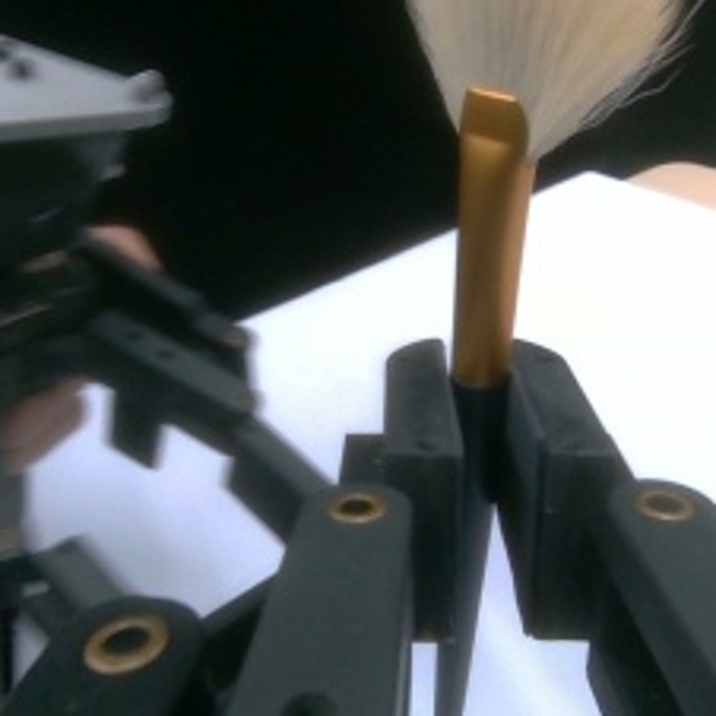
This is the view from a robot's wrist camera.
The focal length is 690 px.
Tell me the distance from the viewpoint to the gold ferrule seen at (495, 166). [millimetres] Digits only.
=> 80
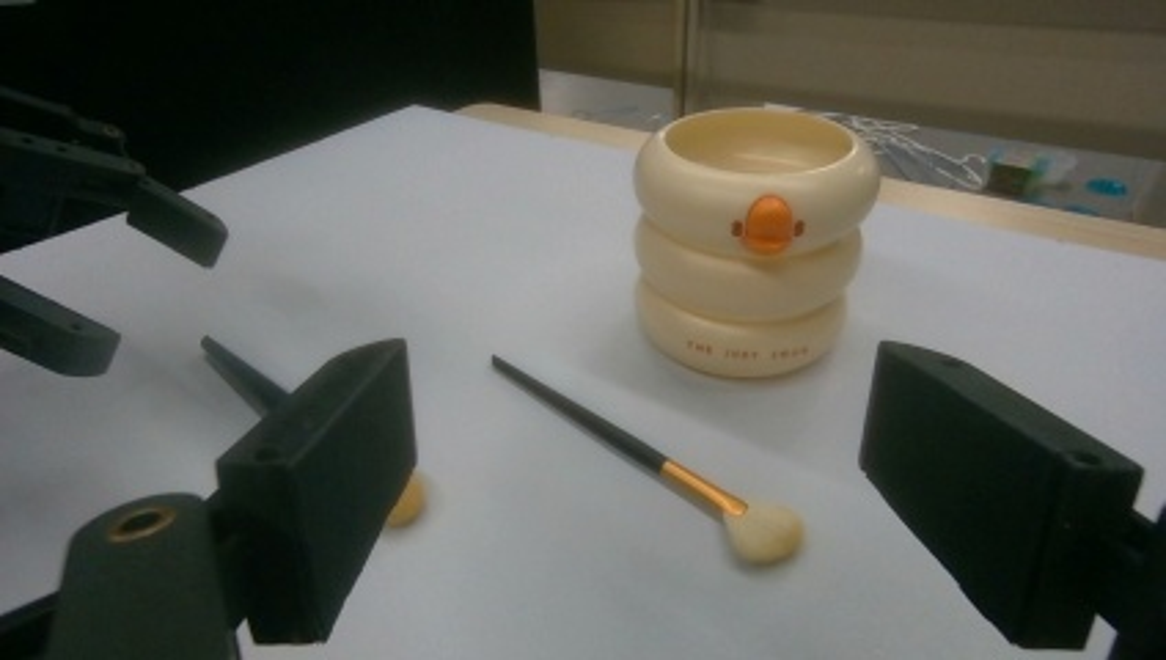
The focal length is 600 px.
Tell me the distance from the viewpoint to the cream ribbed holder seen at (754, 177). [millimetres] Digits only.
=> 222
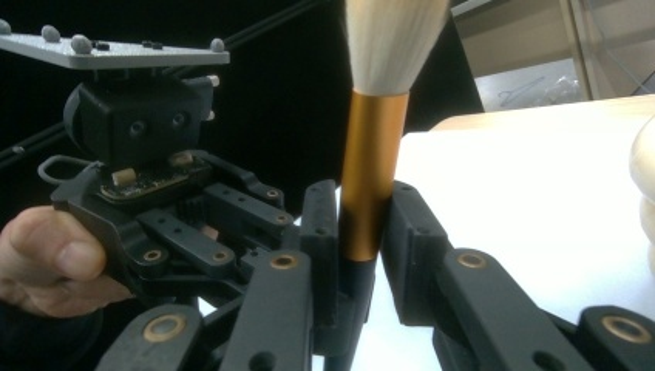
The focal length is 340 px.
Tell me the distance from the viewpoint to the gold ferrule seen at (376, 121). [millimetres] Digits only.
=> 84
